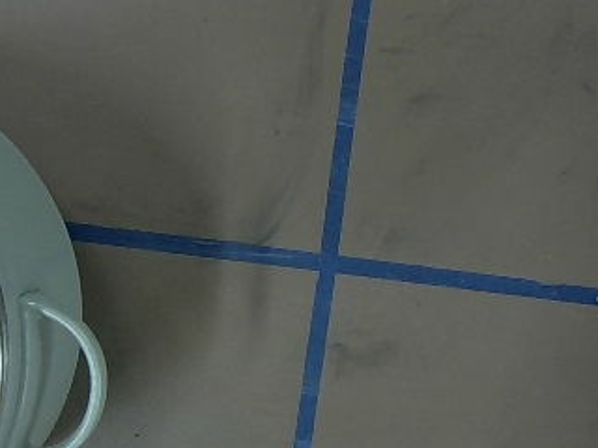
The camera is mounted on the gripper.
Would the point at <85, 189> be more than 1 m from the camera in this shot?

No.

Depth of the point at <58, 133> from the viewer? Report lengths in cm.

47 cm.

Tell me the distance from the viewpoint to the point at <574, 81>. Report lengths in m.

0.47 m.

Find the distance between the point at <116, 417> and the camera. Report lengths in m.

0.48 m.

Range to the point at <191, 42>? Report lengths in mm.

472 mm.

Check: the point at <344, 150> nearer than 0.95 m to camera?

Yes.

